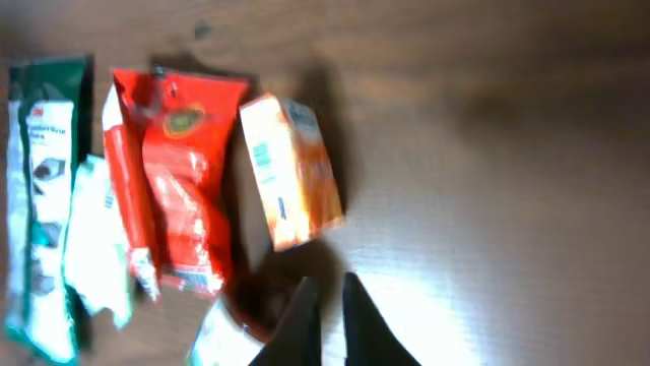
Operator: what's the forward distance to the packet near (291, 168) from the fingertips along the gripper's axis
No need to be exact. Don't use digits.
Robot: eight centimetres
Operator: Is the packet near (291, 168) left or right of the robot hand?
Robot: left
